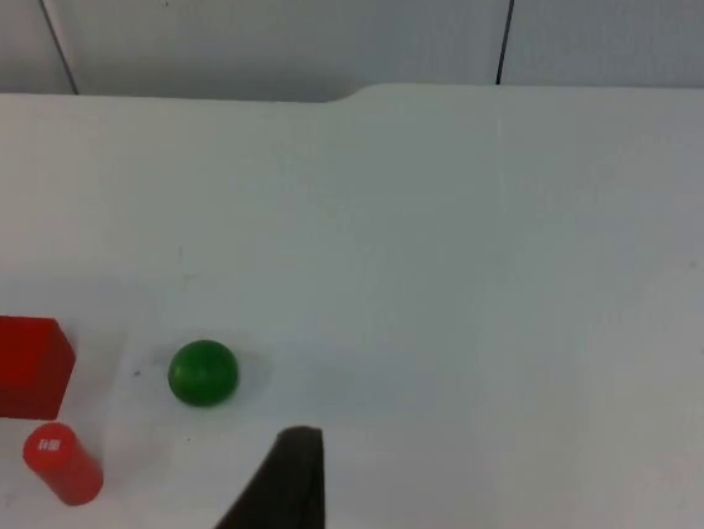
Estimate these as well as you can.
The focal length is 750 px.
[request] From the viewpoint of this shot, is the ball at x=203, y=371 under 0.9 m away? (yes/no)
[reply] yes
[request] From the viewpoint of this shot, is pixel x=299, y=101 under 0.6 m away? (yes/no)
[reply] no
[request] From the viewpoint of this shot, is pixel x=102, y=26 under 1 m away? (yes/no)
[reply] yes
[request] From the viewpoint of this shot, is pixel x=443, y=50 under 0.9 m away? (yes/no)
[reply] yes
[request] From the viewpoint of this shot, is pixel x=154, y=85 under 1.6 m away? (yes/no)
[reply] yes
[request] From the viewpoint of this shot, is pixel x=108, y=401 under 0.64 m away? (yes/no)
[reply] yes
